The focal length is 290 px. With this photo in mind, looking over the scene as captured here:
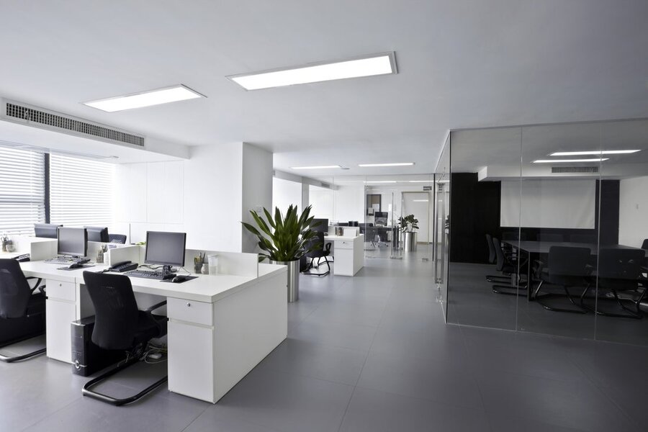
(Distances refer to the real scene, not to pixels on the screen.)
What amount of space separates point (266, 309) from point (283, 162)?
4584 millimetres

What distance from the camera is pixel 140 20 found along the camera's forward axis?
1744 millimetres

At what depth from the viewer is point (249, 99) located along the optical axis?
303cm

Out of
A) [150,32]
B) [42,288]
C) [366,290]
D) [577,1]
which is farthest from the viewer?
[366,290]

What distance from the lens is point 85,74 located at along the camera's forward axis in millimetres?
2498

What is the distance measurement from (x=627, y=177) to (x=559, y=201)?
0.70 metres

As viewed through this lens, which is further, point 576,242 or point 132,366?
point 576,242

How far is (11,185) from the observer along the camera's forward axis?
479cm

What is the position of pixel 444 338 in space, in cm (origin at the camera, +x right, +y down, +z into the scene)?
(144, 146, 349)

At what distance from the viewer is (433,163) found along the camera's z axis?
6.77m

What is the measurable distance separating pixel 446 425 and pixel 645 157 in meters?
3.82

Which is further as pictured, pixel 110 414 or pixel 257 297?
pixel 257 297

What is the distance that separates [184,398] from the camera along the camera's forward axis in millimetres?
2312

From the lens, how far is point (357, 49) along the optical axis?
2037 mm

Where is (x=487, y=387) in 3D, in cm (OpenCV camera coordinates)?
(140, 147, 250)

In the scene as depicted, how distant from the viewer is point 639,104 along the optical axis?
293 centimetres

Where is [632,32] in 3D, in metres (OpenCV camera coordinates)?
(1.87, -1.12, 1.77)

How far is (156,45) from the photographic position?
202cm

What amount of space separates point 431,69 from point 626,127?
2.89 meters

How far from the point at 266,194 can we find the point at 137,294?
2.89 metres

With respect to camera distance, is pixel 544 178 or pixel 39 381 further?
pixel 544 178

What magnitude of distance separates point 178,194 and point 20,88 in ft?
9.36

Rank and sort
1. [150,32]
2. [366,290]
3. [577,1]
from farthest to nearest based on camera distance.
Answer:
[366,290]
[150,32]
[577,1]
